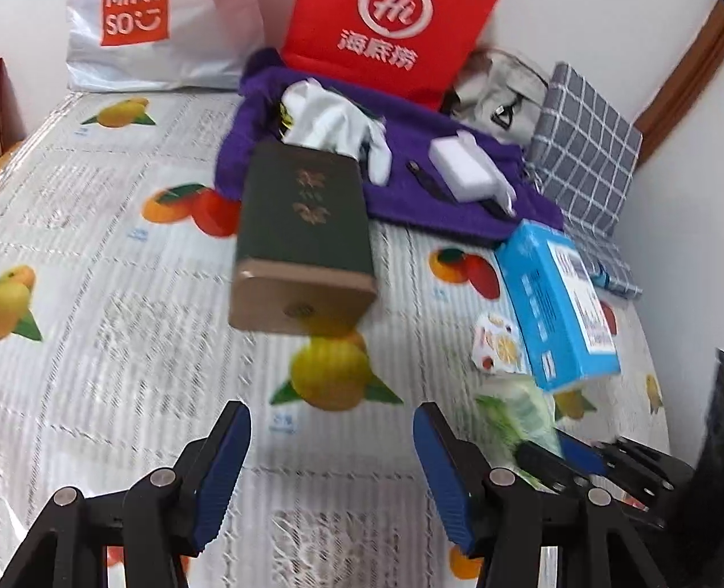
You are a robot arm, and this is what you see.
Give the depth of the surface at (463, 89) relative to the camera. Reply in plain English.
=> The surface at (463, 89) is at a depth of 437 mm.
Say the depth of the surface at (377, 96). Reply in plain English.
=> In this image, the depth of the surface at (377, 96) is roughly 401 mm.
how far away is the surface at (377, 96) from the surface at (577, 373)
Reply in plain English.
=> The distance separating the surface at (577, 373) and the surface at (377, 96) is roughly 385 mm.
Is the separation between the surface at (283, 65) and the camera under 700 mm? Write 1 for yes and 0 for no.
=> 1
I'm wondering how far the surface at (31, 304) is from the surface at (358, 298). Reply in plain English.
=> The straight-line distance between the surface at (358, 298) and the surface at (31, 304) is 223 mm.
